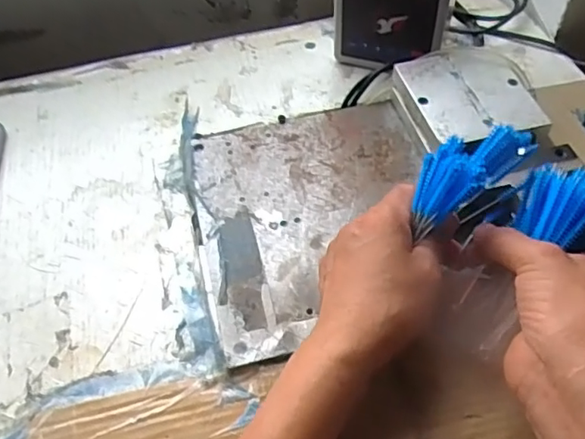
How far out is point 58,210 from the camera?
0.487 metres

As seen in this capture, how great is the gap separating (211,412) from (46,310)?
0.517ft

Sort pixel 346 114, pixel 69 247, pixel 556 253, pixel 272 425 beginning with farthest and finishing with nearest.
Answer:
1. pixel 346 114
2. pixel 69 247
3. pixel 556 253
4. pixel 272 425

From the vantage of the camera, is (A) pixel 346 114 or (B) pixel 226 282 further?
(A) pixel 346 114

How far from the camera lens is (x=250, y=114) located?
1.811ft

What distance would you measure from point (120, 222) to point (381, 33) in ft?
1.008

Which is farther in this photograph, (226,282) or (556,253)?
(226,282)

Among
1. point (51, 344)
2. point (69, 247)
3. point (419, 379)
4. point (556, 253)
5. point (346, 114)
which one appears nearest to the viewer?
point (556, 253)

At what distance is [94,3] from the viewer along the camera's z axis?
2.203ft

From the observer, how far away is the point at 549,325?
0.291m

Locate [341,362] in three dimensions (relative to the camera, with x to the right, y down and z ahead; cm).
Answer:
(2.7, 7.8, 30.1)

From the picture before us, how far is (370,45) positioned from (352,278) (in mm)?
318

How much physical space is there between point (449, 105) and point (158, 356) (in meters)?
0.309

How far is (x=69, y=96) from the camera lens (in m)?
0.581

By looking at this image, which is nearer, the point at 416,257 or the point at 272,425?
the point at 272,425

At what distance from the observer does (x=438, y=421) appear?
1.161 feet

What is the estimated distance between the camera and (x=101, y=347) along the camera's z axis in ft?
1.317

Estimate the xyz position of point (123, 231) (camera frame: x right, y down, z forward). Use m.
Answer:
(-0.143, 0.011, 0.468)

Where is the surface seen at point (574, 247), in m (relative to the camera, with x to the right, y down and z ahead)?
(0.169, 0.017, 0.332)

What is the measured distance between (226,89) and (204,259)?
217 millimetres

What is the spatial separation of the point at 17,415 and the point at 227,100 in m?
0.341

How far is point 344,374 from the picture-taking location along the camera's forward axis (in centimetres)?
30.1

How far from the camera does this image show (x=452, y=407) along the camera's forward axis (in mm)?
359
